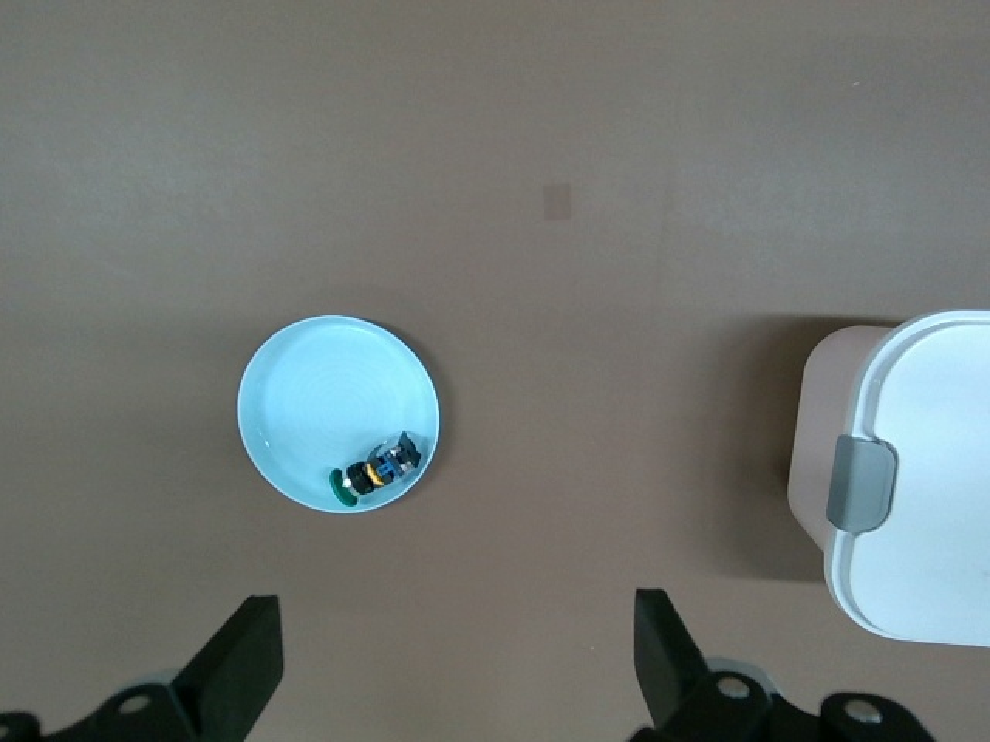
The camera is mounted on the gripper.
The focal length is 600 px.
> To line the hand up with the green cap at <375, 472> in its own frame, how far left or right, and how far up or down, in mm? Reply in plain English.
In the gripper's own frame, pointing the fingers straight at the green cap at <375, 472> calls for a shift of 100 mm left and 52 mm down.
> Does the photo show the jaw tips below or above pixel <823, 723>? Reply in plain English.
The jaw tips appear above pixel <823, 723> in the photo.
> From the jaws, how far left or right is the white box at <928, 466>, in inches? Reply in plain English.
In the left-right direction, the white box at <928, 466> is displaced from the claw by 11.4 in right.
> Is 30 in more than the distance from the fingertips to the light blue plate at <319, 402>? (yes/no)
yes
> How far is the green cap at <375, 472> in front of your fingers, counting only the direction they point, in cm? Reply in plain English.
Measured along the approach axis, the fingertips are short of the green cap at <375, 472> by 35.8 cm.
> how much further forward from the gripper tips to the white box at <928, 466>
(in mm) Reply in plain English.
The gripper's remaining advance to be level with the white box at <928, 466> is 223 mm.
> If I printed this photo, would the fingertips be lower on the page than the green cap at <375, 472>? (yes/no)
Yes.
